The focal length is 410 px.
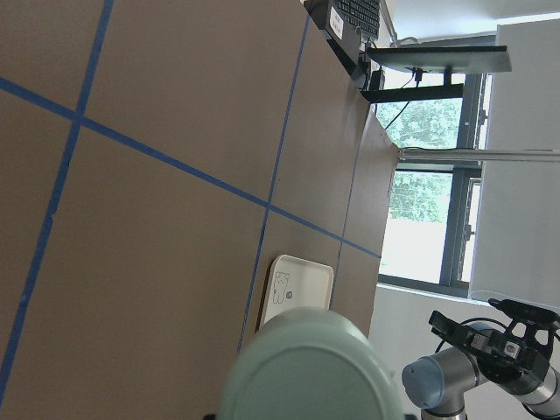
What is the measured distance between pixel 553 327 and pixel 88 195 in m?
0.67

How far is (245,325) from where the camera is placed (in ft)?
2.39

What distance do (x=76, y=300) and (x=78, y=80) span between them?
232 millimetres

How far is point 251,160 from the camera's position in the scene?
69.4 centimetres

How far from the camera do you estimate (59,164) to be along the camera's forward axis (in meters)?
0.41

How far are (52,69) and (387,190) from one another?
3.835ft

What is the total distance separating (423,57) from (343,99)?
222mm

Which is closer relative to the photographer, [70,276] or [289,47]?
[70,276]

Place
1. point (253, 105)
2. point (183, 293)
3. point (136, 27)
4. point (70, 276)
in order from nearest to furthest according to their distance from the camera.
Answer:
point (70, 276) → point (136, 27) → point (183, 293) → point (253, 105)

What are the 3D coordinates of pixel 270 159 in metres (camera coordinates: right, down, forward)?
(-0.017, -0.096, 0.745)

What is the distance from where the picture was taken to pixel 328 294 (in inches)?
41.00

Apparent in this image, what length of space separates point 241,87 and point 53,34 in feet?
1.00

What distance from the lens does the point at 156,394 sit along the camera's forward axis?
1.823ft

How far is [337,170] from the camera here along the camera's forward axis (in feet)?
3.34

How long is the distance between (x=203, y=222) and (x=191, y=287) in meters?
0.10

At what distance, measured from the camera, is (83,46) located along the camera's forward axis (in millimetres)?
418

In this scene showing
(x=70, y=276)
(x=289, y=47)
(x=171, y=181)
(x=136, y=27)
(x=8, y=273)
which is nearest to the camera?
(x=8, y=273)

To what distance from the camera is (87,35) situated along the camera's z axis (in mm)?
420

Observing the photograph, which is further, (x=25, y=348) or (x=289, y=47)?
(x=289, y=47)

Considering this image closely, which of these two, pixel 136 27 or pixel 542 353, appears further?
pixel 542 353

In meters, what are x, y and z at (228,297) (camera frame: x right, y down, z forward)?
(-0.085, 0.144, 0.677)

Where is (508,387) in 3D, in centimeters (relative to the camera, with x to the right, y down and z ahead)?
(33.4, 25.6, 59.1)

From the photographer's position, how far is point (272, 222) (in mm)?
773
